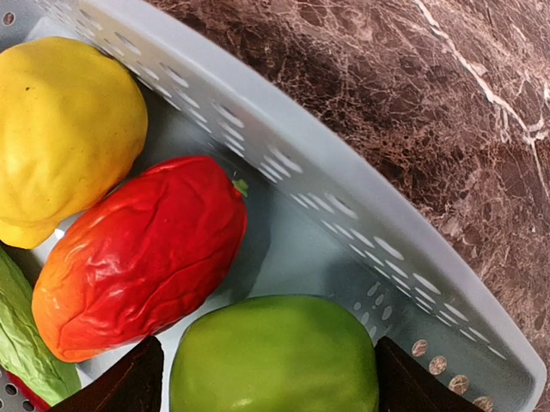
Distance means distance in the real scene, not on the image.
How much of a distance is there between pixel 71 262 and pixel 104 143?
39mm

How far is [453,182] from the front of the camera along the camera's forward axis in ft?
0.436

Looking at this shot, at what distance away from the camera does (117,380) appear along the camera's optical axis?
2.48 inches

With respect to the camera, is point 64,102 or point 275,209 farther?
point 275,209

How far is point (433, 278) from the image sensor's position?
2.26 inches

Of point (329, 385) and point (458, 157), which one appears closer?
point (329, 385)

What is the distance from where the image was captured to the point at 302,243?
129 millimetres

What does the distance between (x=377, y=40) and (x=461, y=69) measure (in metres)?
0.055

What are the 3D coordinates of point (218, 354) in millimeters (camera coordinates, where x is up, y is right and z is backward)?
(-41, -13, -73)

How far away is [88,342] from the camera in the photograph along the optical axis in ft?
0.272

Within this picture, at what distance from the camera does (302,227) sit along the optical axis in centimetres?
12.8

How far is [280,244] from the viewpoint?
12.9 centimetres

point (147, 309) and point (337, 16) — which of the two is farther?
point (337, 16)

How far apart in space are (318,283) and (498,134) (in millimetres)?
137

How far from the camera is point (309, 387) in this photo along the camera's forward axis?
67mm

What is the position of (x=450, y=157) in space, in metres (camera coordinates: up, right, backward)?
(0.026, 0.096, -0.132)

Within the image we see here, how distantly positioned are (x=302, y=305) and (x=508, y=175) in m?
0.150
